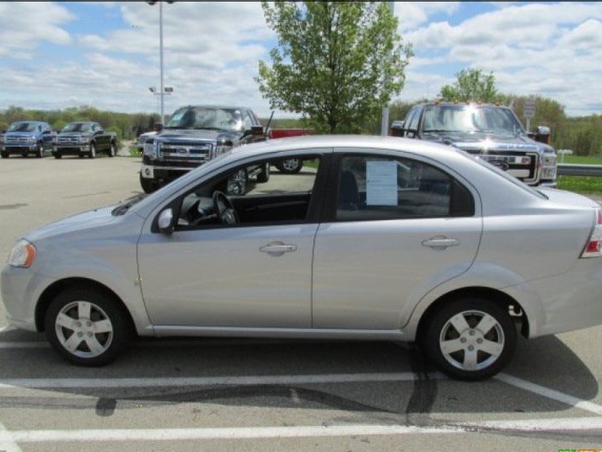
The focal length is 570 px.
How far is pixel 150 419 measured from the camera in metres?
3.54

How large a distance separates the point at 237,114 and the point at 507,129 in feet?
20.4

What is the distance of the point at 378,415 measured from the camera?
11.8 ft

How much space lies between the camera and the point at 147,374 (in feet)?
13.7

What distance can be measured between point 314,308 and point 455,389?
1125 millimetres

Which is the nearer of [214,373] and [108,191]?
[214,373]

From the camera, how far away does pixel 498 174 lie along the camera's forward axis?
4066mm

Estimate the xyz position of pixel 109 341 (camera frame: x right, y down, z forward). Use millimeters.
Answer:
(-1397, 845, 4173)

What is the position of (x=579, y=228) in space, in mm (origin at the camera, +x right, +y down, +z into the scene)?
(1869, 20, 3856)

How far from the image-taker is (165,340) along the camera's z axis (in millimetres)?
4839

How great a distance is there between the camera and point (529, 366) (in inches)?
172

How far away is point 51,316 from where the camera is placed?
13.6 ft

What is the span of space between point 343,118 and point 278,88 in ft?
7.02

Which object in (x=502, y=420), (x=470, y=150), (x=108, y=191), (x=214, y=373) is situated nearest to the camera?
(x=502, y=420)

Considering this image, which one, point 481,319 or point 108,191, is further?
point 108,191

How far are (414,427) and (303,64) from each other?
14.5 m

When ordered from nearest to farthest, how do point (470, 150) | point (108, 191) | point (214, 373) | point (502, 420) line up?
point (502, 420) < point (214, 373) < point (470, 150) < point (108, 191)

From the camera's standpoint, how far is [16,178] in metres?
17.9

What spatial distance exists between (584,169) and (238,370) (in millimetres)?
17780

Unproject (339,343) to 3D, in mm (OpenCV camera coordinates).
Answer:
(320, 982, 4780)

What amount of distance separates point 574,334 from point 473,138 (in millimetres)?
5256

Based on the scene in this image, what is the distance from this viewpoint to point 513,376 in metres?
4.18
